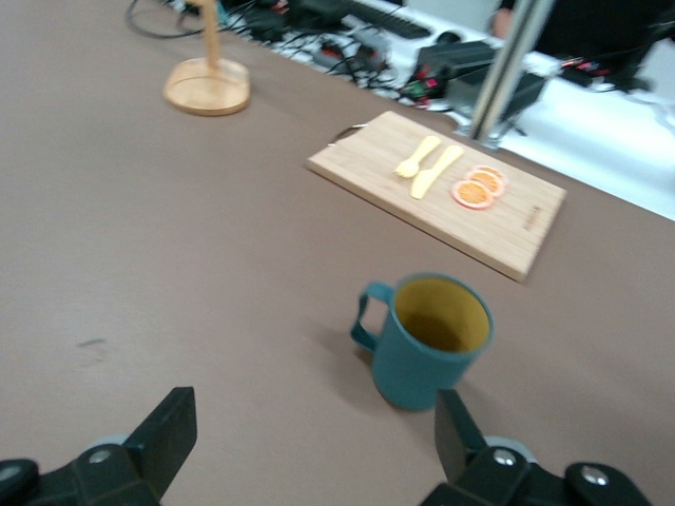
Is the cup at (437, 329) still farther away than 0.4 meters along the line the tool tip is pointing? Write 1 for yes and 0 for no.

0

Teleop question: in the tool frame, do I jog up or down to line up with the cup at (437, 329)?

The gripper should go down.

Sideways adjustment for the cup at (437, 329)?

Estimate: 0.097 meters to the right.

